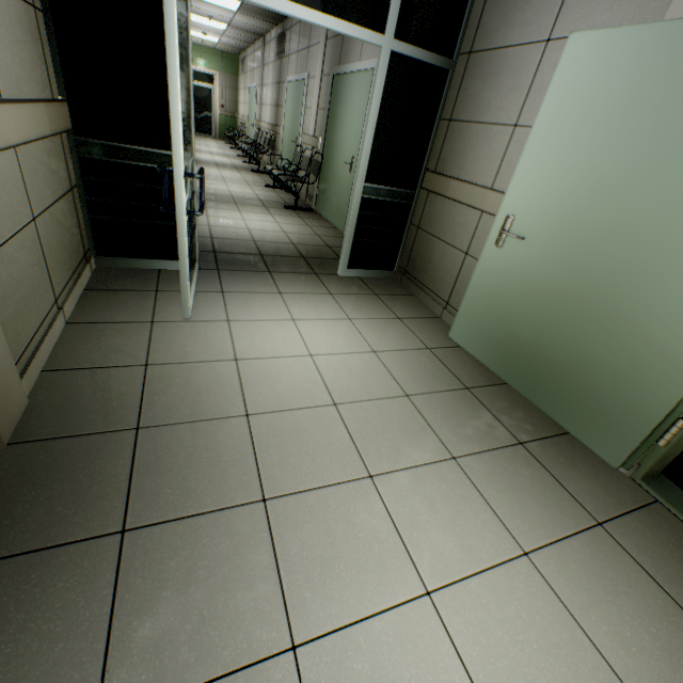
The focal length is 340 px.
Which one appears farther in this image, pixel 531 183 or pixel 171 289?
pixel 171 289

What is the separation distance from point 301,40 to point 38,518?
8857 mm

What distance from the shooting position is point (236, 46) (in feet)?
41.2

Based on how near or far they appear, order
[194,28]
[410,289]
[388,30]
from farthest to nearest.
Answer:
[194,28] > [410,289] > [388,30]

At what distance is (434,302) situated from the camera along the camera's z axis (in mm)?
3410

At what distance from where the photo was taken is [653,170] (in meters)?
1.67

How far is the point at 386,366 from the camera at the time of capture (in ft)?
8.00

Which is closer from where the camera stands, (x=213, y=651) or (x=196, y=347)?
(x=213, y=651)

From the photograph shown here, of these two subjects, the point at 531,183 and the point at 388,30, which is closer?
the point at 531,183

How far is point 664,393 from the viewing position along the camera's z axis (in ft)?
5.60

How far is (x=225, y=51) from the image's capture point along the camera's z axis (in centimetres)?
1431

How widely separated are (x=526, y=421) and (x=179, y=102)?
2.74m

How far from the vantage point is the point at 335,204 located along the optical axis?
18.4ft

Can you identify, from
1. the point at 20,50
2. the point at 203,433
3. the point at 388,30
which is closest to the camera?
the point at 203,433

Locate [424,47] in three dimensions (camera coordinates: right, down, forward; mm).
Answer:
(703, -2499, 2902)

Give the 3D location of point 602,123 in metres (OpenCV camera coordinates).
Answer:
(1.40, -1.17, 1.83)

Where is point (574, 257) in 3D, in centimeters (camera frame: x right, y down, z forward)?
(137, -49, 201)

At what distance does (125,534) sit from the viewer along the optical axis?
122cm

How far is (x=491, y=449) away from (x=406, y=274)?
2396 millimetres

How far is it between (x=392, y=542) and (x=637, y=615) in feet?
3.16

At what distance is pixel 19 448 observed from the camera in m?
1.41

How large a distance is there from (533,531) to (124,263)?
3455 mm

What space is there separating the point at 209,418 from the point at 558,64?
9.20ft
